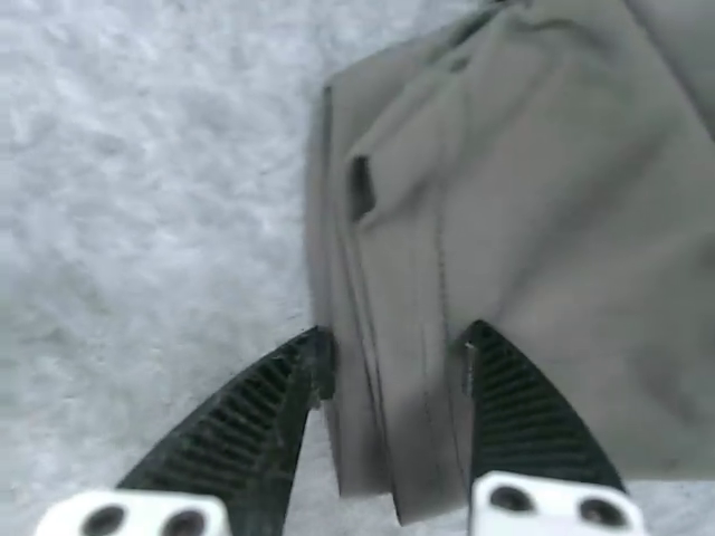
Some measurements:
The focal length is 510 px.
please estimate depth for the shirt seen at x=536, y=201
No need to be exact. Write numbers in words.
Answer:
Eleven centimetres
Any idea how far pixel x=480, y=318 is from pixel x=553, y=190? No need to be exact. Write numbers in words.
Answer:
Three centimetres
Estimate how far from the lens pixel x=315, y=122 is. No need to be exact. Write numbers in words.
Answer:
Ten centimetres
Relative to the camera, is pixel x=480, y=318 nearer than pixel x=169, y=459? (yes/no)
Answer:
No
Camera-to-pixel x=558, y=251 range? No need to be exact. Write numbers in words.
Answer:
Eleven centimetres
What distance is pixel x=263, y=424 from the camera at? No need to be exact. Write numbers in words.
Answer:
Nine centimetres
